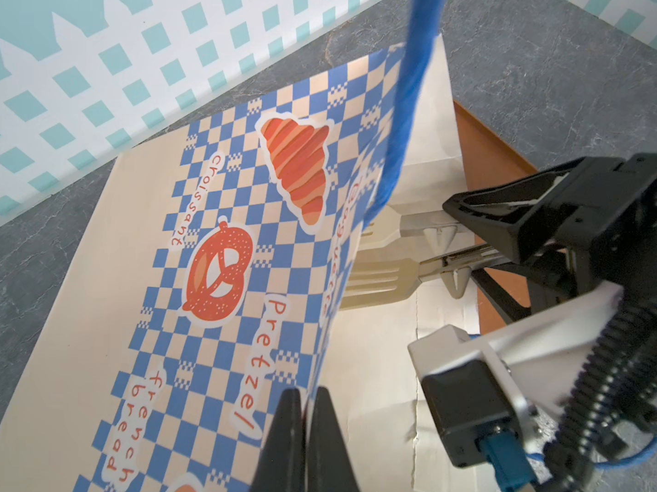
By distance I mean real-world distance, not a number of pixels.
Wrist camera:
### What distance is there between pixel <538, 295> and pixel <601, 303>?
1.2 in.

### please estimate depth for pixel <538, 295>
6.5 in.

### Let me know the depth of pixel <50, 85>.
13.5 in.

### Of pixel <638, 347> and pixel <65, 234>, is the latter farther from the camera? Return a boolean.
True

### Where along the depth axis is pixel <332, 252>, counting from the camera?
5.2 in.

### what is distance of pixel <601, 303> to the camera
5.3 in.

